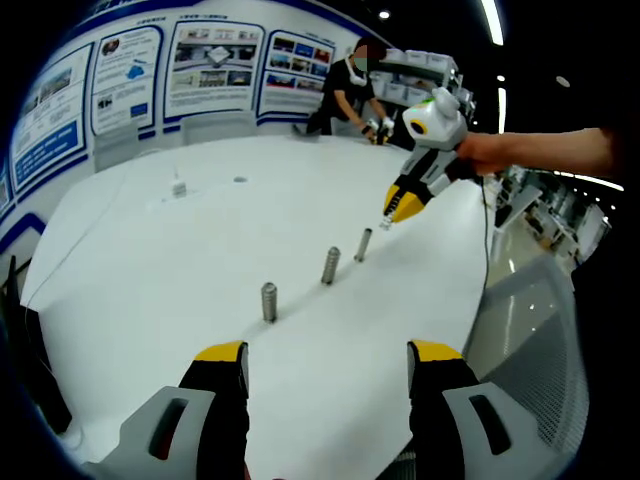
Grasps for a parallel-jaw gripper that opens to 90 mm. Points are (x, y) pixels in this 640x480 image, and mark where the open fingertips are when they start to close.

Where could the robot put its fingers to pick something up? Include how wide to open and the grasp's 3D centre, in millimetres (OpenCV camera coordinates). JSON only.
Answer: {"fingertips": [[308, 263], [352, 272]], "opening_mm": 58, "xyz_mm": [9, 29, 274]}

